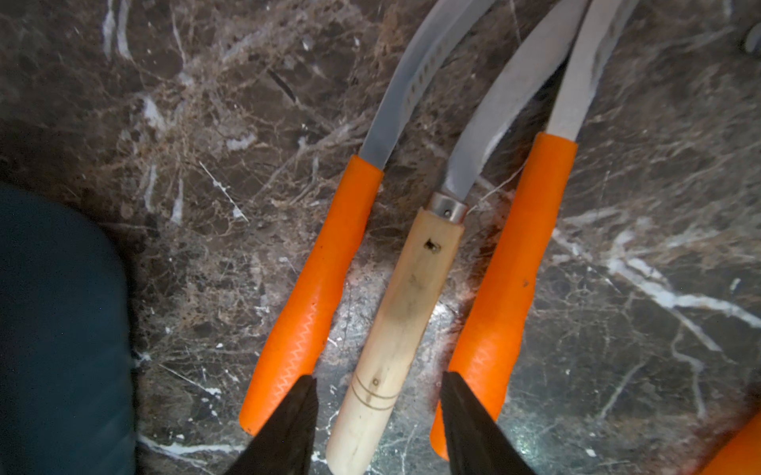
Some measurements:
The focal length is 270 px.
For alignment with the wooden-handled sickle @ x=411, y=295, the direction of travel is right.
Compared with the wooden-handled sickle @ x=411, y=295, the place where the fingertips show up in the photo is lower.
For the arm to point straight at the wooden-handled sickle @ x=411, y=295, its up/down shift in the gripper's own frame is 2cm up.
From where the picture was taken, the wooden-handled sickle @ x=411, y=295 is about 11cm away.
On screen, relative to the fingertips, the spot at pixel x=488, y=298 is higher.
